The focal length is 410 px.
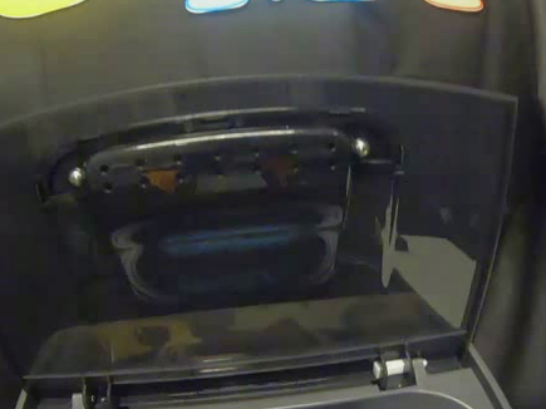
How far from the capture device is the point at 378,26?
722mm

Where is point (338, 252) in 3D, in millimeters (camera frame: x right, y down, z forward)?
(40, 33, 247)

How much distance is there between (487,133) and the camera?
0.751 ft

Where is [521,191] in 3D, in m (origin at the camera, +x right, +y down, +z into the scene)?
(0.583, -0.071, 0.857)

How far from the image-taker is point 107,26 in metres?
0.661

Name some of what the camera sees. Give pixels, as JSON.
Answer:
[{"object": "tinted transparent lid", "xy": [222, 222]}]

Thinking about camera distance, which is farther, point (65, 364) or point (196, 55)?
point (196, 55)

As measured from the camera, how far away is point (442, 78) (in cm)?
78.1

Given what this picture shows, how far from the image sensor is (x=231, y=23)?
68.8 cm

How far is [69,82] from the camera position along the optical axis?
683 millimetres

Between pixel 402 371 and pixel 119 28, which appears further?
pixel 119 28

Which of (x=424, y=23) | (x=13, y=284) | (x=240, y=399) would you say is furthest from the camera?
(x=424, y=23)

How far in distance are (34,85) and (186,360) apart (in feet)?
2.276

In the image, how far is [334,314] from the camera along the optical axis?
0.265 m

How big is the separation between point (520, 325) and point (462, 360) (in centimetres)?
73.9

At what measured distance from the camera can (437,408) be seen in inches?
9.60

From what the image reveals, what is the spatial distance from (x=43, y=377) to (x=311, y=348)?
214 millimetres

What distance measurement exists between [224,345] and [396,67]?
2.331 ft
